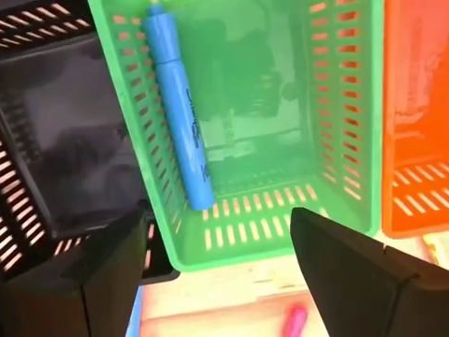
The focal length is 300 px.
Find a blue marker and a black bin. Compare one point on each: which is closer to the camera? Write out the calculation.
Blue marker: pixel (178, 112), depth ≈ 17.5 cm
Black bin: pixel (34, 140), depth ≈ 19.7 cm
Depths: 17.5 < 19.7
Closer to the camera: blue marker
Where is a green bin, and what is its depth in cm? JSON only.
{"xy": [351, 123], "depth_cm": 15.3}
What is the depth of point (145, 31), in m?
0.159
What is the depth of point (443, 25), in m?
0.171
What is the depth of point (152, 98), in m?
0.164
